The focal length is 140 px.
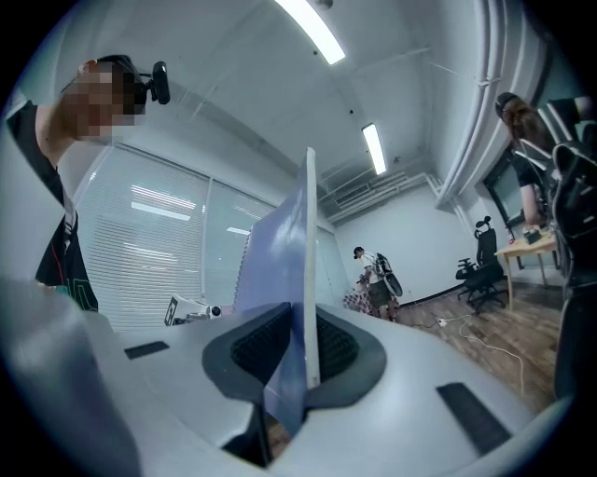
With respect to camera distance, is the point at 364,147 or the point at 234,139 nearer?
the point at 234,139

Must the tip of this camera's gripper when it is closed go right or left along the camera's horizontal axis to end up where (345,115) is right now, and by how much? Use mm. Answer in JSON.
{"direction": "right", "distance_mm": 757}

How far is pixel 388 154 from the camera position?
2.542 m

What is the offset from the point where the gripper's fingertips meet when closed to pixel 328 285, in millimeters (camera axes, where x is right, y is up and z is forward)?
(550, -866, 2358)

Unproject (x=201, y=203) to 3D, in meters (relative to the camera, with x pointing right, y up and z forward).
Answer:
(-0.926, 0.304, 1.174)

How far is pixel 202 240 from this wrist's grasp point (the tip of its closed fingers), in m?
1.259

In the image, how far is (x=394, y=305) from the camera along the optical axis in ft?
6.990

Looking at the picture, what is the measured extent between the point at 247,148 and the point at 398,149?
3068mm

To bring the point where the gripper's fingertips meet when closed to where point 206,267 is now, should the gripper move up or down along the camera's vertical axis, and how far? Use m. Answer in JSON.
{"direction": "down", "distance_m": 0.213}

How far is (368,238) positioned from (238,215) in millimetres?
3075

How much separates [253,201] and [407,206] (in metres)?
3.474

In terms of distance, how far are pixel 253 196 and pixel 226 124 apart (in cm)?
127.7

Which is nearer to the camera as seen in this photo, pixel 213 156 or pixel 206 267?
pixel 206 267

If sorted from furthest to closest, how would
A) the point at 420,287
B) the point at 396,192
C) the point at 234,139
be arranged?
the point at 396,192 > the point at 420,287 > the point at 234,139

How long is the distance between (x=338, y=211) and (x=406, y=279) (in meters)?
2.365

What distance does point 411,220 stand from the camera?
2818mm

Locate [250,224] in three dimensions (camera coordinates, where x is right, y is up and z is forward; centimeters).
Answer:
(-56.5, 12.1, 158.6)

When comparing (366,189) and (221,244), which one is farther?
(366,189)

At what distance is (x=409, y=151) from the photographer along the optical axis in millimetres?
2412

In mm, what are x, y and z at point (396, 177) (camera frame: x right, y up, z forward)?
(2326, 1381, 2823)

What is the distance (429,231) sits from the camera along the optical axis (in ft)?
8.294

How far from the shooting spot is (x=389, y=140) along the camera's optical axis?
2.199 metres

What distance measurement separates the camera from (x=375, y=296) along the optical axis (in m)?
2.188

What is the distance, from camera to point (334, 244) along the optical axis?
3.485 meters

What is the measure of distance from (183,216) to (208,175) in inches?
22.47

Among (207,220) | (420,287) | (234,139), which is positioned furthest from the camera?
(420,287)

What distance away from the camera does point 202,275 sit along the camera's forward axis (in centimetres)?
96.1
